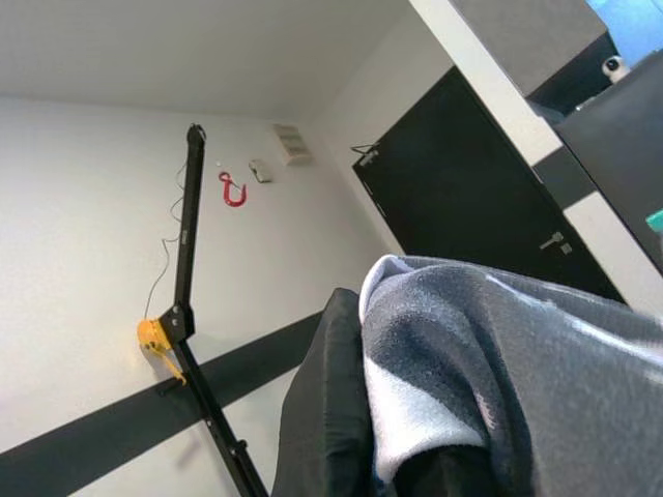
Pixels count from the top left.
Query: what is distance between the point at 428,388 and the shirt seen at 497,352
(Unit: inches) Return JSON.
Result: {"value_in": 0.5}
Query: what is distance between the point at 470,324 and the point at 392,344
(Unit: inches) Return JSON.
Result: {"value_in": 0.5}
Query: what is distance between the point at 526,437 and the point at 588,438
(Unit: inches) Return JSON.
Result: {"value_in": 0.3}
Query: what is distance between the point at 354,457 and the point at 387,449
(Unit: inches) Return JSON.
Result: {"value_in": 0.2}
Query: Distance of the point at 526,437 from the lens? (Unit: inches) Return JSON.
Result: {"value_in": 2.4}
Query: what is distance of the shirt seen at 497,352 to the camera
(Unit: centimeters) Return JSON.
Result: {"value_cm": 6.6}
